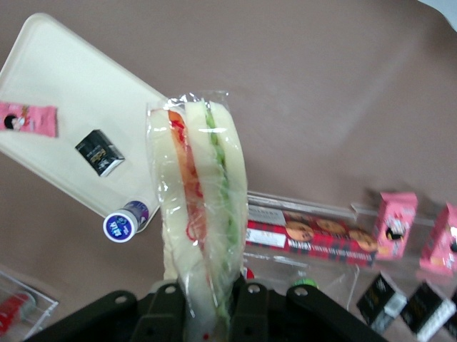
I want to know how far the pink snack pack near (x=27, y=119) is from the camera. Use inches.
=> 19.2 inches.
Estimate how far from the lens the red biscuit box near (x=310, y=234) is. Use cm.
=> 42.4 centimetres.
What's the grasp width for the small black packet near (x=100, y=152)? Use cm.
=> 7.5 centimetres.
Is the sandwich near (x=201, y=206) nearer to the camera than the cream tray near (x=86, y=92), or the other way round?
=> The sandwich.
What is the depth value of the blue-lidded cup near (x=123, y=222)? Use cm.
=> 46.3 centimetres.
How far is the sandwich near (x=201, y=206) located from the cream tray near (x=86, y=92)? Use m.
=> 0.486 metres.
